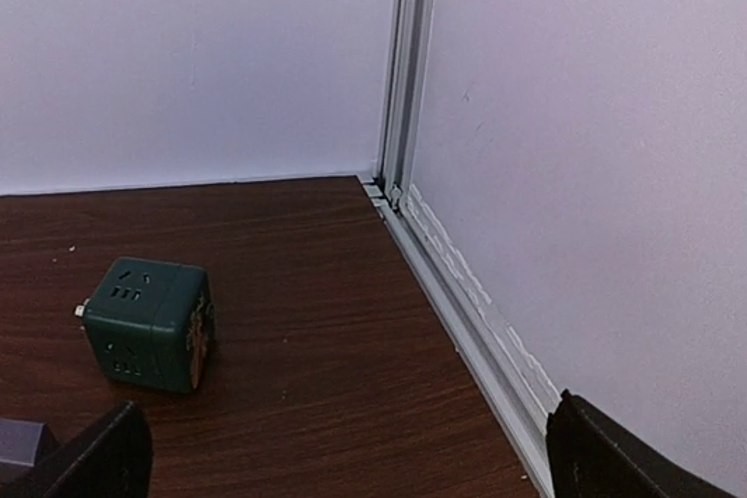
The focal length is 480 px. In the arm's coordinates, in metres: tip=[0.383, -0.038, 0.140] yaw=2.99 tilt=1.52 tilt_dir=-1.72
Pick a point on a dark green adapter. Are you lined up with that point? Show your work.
Dark green adapter: pixel (147, 317)
Where the gripper would land if lowered straight down: below the image
Gap right in the image ≈ -0.098 m
Gap up in the image ≈ 0.105 m
Image right, in the arm's axes = (cos(yaw), sin(yaw)) = (cos(2.99), sin(2.99)) = (-0.989, 0.151)
Image up, in the arm's axes = (-sin(yaw), cos(yaw)) = (-0.151, -0.989)
Move = gap right · image right + gap up · image up = -0.098 · (-0.989, 0.151) + 0.105 · (-0.151, -0.989) = (0.081, -0.119) m
Target = tip + move = (0.383, -0.038) + (0.081, -0.119) = (0.464, -0.157) m
Distance to move = √(0.081² + (-0.119)²) = 0.144 m
Lined up (within 0.02 m)? 0.144 ≥ 0.02, so no
